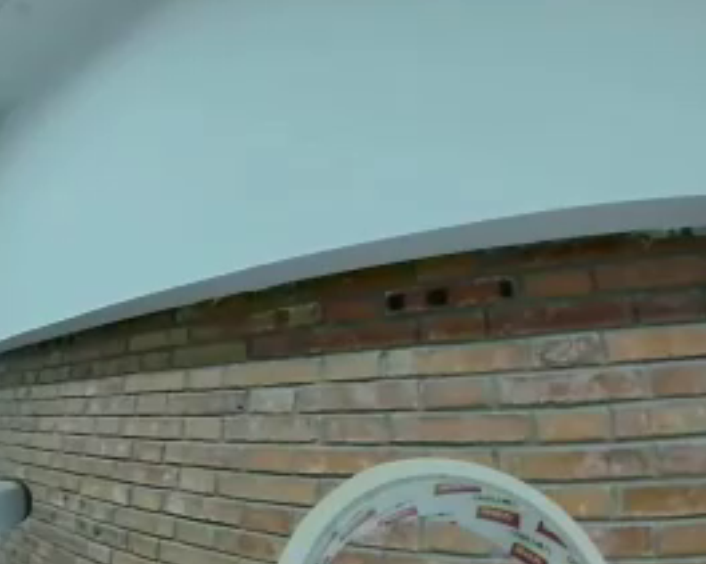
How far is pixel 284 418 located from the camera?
0.773m

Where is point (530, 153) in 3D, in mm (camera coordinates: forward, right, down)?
(654, 288, -213)

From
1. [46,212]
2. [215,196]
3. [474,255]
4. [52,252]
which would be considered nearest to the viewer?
[474,255]

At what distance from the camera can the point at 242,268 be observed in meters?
0.779

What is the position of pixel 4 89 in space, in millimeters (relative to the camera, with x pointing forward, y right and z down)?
(2072, -2219, -1423)

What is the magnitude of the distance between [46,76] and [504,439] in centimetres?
294.9

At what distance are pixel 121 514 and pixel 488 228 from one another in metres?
1.075

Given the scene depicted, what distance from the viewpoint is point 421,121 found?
0.758 m

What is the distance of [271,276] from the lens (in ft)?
2.645

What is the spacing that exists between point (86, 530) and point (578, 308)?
4.353 feet

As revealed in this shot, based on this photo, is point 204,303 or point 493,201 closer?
point 493,201

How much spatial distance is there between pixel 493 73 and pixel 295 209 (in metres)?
0.453

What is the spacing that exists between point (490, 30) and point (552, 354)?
25.29 inches

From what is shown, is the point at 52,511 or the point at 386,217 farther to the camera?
the point at 52,511

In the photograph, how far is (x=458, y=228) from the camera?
2.162 feet

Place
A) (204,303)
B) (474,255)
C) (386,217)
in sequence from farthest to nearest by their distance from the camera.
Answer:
1. (204,303)
2. (474,255)
3. (386,217)

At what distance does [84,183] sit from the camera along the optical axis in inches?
48.02

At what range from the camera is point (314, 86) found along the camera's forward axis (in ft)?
2.982

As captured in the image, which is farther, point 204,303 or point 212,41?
point 212,41

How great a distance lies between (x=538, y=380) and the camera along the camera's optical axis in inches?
25.22

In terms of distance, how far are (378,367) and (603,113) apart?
587mm

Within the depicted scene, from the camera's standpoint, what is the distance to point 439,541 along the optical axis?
22.92 inches

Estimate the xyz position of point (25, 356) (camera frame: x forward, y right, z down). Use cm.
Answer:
(128.3, -130.3, 24.8)
